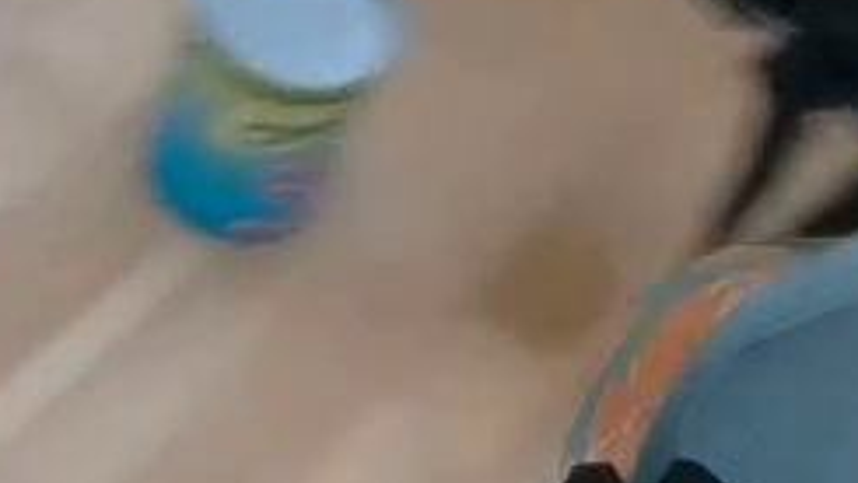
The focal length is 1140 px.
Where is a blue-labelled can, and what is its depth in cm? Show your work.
Location: (292, 40)
Endpoints: (178, 60), (358, 103)
Size in the image = sqrt((358 - 178)^2 + (103 - 60)^2) = 185 px
Physical size ≈ 5.7 cm
Distance = focal length * physical size / size in the image = 1140 * 5.7 / 185 = 35.1 cm
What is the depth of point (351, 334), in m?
0.415
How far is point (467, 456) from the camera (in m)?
0.413
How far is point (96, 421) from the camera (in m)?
0.362
